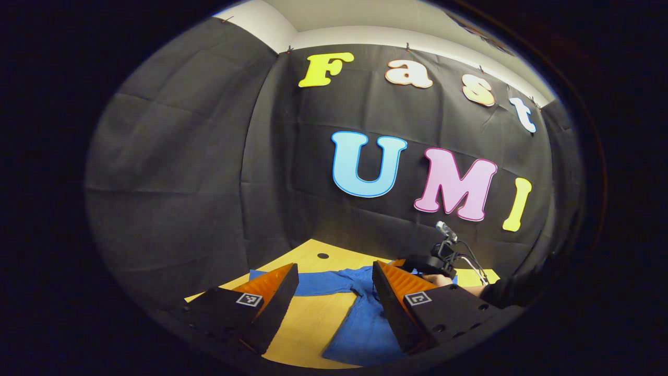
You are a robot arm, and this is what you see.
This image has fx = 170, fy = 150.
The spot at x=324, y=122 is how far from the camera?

Looks like 69.3cm.

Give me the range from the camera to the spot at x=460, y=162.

The spot at x=460, y=162 sits about 52.7cm away.

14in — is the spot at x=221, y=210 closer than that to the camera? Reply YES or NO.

NO

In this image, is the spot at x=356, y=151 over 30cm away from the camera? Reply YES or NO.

YES

